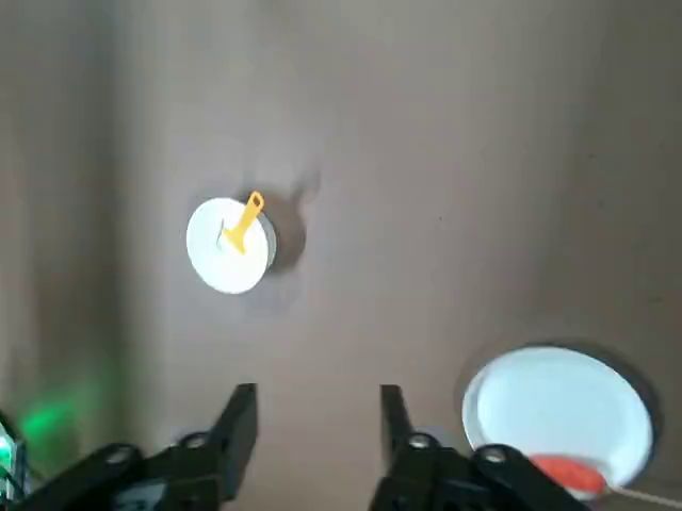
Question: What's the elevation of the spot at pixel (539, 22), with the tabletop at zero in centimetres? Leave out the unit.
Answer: 0.0

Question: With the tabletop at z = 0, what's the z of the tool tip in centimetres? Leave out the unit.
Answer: 33.7

